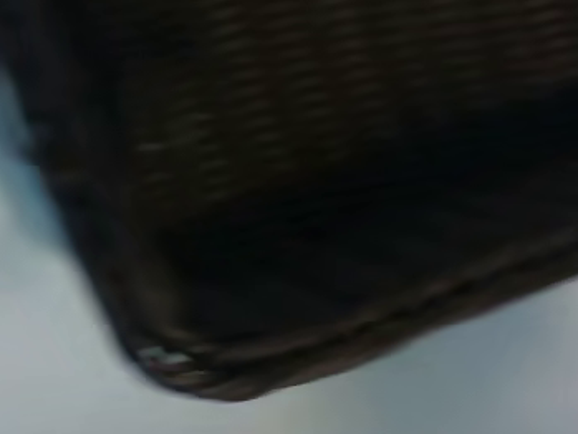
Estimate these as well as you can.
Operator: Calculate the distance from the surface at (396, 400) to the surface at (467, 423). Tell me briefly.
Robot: ~2.4 cm
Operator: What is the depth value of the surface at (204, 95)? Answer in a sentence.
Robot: It's 26.6 cm away.
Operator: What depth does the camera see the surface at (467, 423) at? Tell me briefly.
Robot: 27.4 cm, roughly.
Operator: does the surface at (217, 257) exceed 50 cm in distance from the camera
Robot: no
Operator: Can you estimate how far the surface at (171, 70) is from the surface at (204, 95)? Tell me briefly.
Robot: approx 1.3 cm
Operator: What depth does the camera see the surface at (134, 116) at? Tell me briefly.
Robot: Somewhere near 26.0 cm.
